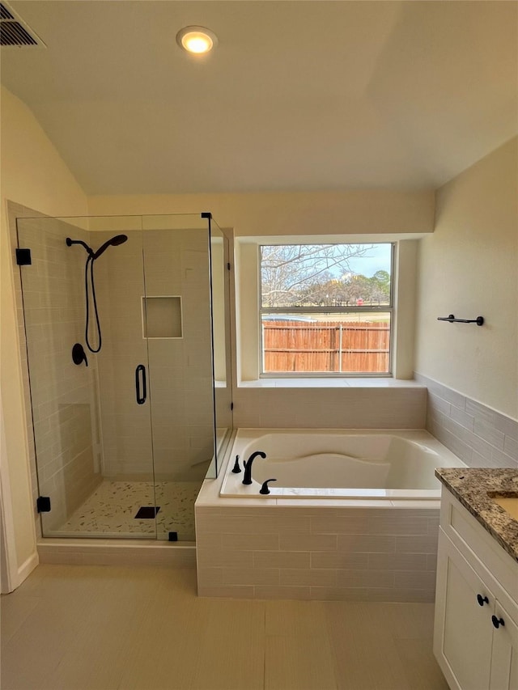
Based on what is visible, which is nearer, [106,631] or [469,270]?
[106,631]

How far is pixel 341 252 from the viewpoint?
3.07m

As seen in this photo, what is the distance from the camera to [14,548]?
1.93 meters

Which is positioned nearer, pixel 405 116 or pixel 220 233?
pixel 405 116

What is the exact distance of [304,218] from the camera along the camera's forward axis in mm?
2648

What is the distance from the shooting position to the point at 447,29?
1463mm

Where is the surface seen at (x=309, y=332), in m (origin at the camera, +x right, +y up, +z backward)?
(0.46, 0.12, -3.18)

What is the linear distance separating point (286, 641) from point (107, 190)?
2.98 m

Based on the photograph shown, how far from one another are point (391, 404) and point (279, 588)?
158cm

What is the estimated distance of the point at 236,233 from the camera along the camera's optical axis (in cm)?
268

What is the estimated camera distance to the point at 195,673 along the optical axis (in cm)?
146

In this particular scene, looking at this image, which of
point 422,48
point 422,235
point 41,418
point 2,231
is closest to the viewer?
point 422,48

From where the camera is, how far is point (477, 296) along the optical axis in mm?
2043

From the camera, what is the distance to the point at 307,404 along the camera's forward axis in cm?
283

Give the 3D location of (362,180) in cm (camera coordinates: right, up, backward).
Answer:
(74, 118, -250)

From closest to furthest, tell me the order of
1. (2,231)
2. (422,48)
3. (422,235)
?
(422,48)
(2,231)
(422,235)

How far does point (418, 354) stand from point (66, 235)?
2.85 meters

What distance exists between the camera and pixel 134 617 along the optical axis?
1.72 m

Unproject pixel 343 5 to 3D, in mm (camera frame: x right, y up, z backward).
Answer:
(346, 1391, -1432)

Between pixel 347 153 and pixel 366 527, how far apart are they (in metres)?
2.24

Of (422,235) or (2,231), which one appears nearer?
(2,231)

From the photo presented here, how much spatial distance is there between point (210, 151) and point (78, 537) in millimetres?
2595

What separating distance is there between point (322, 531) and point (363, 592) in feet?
1.27
